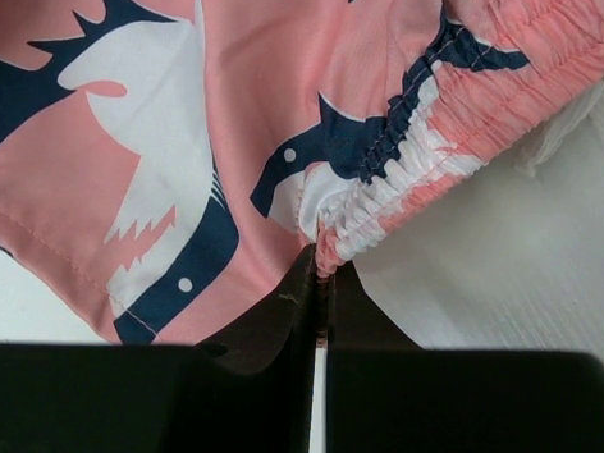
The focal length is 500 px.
Which of the two, the waistband located at column 476, row 108 or the spot at pixel column 536, row 342, is further from the camera? Answer: The spot at pixel column 536, row 342
Guess how far the spot at pixel column 152, row 329 is from the lens. I need it in centimeters. Answer: 16.9 centimetres
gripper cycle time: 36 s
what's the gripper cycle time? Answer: The gripper cycle time is 36 s.
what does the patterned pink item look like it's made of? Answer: It looks like a thin, smooth woven fabric, probably a synthetic.
Camera-to-spot at pixel column 270, row 296 range in centimeters? Answer: 10.5 centimetres
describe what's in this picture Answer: A black gripper is pinching the gathered edge of a pink, navy and white patterned piece of fabric, possibly shorts, lying on a white surface.
Could you work out the distance between the spot at pixel column 282, row 73 and the waistband located at column 476, row 108 in centimeters? Answer: 6.1 centimetres
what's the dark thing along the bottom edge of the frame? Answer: It looks like the gripper's own black fingers, closed together at the middle.
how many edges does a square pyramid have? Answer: A square pyramid has 8 edges.
